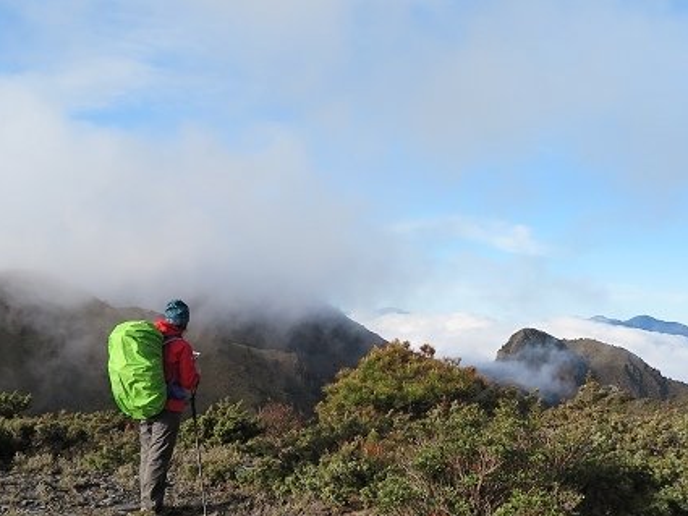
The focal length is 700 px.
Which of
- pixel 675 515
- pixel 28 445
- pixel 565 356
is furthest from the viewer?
pixel 565 356

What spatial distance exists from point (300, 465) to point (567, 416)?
6687mm

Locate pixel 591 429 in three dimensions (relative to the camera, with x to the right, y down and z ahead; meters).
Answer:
(4.18, 2.92, 11.70)

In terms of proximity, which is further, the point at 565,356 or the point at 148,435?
the point at 565,356

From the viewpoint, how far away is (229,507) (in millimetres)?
9378

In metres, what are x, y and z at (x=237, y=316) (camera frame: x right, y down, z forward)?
(-6.29, 3.51, 40.83)

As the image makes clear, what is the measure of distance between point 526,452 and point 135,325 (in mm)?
5218

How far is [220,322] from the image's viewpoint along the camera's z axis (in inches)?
1665

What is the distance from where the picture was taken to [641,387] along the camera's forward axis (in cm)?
6096

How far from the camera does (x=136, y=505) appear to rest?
951 cm

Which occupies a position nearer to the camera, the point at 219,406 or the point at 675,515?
the point at 675,515

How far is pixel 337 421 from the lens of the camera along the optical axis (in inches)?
613

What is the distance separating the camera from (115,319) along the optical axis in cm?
3674

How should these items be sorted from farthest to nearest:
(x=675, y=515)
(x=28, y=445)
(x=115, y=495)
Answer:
(x=28, y=445) > (x=115, y=495) > (x=675, y=515)

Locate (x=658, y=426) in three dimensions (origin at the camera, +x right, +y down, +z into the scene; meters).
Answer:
(5.39, 2.92, 11.93)

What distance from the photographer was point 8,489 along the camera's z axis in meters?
10.5

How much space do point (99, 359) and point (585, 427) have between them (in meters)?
36.5

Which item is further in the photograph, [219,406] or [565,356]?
[565,356]

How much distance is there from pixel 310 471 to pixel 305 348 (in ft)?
169

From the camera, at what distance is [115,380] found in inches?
346

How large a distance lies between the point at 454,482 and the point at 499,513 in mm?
830

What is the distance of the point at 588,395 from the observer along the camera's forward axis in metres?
16.8

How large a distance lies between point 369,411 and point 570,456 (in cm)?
1014
